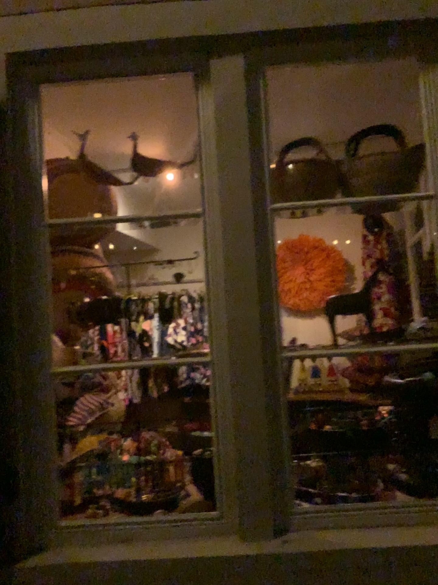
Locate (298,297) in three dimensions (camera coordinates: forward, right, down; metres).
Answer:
(4.39, 0.72, 0.10)

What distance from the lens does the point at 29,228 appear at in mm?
1553

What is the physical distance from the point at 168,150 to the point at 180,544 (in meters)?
2.28

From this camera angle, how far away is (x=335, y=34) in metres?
1.54

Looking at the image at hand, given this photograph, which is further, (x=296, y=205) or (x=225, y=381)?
(x=296, y=205)

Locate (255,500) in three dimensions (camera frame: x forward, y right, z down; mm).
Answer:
(1470, 112, 641)

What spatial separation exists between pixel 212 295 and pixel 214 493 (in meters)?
0.67

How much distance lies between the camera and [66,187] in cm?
231

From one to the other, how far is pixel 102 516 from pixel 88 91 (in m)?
1.77

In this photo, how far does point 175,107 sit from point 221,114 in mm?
1070

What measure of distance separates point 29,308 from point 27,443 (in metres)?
0.41

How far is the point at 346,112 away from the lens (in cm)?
257

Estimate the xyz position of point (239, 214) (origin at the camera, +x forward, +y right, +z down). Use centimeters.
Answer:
(152, 7, -22)

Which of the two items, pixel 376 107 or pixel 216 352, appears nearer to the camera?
pixel 216 352

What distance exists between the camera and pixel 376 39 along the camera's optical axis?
1545 mm

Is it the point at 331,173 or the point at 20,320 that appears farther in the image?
the point at 331,173

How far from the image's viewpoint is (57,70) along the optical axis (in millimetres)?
1591

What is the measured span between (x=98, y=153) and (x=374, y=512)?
2.44 metres

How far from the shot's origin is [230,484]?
4.85ft

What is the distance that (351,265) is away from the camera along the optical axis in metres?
4.10

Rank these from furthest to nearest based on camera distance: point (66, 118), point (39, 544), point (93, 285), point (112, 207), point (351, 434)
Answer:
point (112, 207) → point (66, 118) → point (93, 285) → point (351, 434) → point (39, 544)

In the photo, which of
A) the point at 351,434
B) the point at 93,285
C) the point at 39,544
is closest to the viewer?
the point at 39,544

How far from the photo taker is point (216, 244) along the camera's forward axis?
153 centimetres
